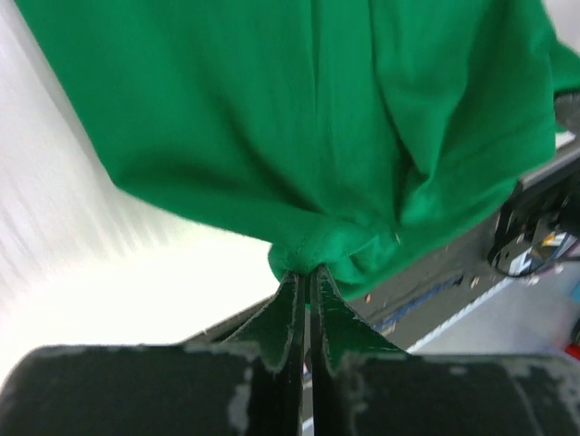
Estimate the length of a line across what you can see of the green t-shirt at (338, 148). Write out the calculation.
Real size ≈ 19.6 cm
Edge pixels: (95, 148), (553, 148)
Apparent size = 553 − 95 = 458 px
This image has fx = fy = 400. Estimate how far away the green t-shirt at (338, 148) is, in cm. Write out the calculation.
Distance = focal length × real size ÷ apparent size = 400 × 19.6 ÷ 458 = 17.1 cm
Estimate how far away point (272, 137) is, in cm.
17.1
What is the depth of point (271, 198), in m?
0.18
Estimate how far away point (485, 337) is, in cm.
45.2
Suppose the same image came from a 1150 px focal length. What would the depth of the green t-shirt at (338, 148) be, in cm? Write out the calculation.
Distance = focal length × real size ÷ apparent size = 1150 × 19.6 ÷ 458 = 49.2 cm
